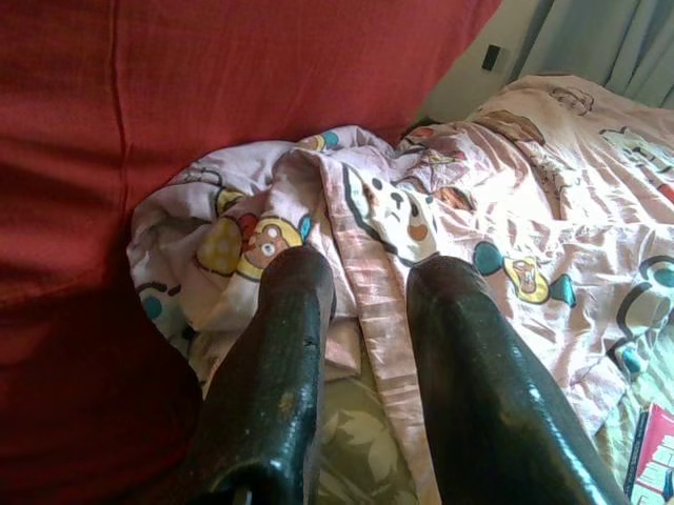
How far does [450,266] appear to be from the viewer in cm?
9.1

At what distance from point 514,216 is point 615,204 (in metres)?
0.281

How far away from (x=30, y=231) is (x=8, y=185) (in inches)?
2.46

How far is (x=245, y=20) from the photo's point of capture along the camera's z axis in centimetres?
39.4

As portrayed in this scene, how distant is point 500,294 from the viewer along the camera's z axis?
506mm

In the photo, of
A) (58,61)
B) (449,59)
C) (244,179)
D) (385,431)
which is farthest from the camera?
(449,59)

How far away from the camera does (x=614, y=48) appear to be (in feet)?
4.173

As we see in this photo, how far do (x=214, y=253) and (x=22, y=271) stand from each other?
0.177 metres

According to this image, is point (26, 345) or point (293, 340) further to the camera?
point (26, 345)

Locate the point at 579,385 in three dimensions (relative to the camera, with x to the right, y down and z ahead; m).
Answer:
(0.260, 0.140, 0.449)

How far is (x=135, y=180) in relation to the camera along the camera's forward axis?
1.478 feet

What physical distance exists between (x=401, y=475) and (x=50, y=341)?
1.371 ft

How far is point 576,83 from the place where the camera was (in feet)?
3.868

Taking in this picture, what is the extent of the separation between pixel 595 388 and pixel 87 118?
56.0cm

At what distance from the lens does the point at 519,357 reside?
0.062 m

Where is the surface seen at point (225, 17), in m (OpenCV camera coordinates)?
(-0.101, -0.215, 0.375)

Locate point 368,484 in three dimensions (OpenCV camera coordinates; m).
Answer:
(0.031, 0.235, 0.430)

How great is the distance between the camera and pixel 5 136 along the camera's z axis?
30.6 centimetres

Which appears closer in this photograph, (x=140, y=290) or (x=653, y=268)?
(x=140, y=290)

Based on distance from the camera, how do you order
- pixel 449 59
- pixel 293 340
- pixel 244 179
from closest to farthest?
pixel 293 340, pixel 244 179, pixel 449 59

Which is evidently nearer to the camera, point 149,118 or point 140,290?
point 149,118

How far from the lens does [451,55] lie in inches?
28.74

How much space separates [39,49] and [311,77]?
31.4cm
